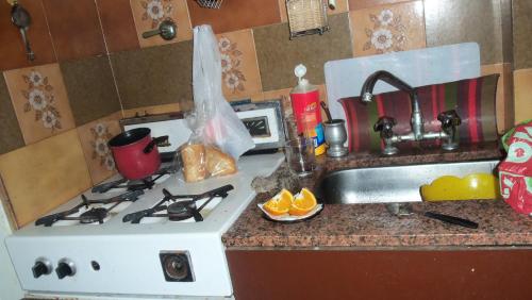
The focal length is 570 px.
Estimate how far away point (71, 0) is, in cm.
171.3
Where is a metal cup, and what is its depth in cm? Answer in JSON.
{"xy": [335, 137], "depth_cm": 161.6}
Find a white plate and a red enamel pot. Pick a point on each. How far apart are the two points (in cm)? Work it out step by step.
White plate: pixel (291, 217), depth ≈ 128.1 cm
Red enamel pot: pixel (136, 152), depth ≈ 166.3 cm
Difference across the image ≈ 45.8 cm
Depth difference = 166.3 - 128.1 = 38.2 cm
Total distance = √(difference across the image² + depth difference²) = √(45.8² + 38.2²) = 59.6 cm
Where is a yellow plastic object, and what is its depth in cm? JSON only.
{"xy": [462, 187], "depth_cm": 143.0}
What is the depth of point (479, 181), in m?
1.418
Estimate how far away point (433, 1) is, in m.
1.557
